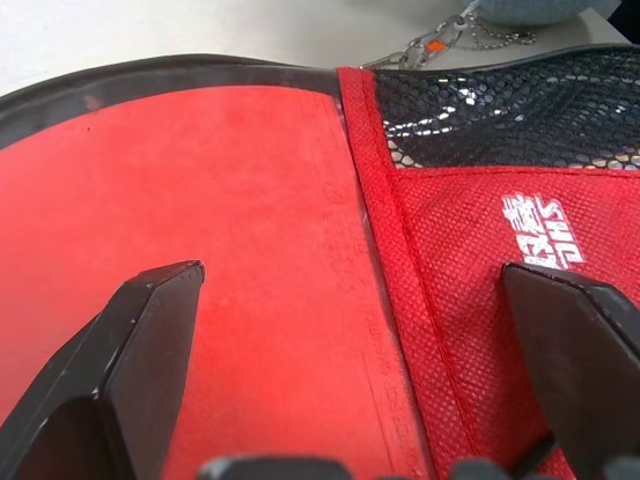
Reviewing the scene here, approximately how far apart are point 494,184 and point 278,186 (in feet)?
0.192

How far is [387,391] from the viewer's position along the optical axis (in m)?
0.101

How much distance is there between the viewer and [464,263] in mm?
112

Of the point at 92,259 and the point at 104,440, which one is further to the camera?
the point at 92,259

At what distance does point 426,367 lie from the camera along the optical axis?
10.1 centimetres

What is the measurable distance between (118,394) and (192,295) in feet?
0.120

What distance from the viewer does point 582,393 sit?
7.5 cm

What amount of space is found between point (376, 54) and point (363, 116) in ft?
0.220

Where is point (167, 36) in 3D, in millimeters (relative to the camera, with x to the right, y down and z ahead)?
(-72, -96, 213)

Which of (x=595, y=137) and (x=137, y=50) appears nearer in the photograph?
(x=595, y=137)

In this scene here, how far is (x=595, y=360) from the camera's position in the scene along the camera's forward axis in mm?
71

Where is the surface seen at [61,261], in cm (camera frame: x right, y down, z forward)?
(-6.7, 0.6, 11.8)

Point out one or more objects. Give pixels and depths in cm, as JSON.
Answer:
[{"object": "table tennis paddle", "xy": [164, 245], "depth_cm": 12.0}]

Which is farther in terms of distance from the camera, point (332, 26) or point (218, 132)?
point (332, 26)

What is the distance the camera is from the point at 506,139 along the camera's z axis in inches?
5.06

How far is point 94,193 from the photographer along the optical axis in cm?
12.9

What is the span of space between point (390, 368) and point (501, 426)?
2.6 cm

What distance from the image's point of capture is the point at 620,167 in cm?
12.7
